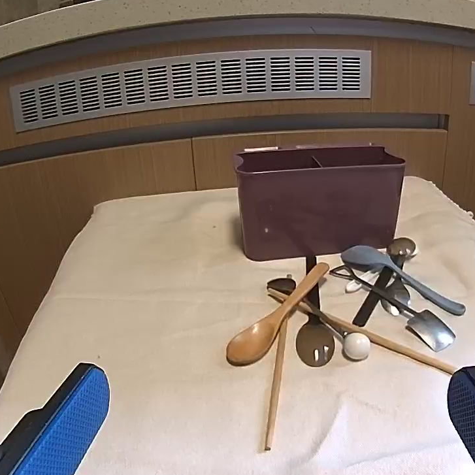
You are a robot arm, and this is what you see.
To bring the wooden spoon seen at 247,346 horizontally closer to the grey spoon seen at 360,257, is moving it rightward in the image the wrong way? no
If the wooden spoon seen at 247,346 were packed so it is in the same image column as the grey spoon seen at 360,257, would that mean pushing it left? no
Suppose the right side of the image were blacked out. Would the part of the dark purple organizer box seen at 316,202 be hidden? yes
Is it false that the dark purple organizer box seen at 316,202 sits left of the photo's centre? yes
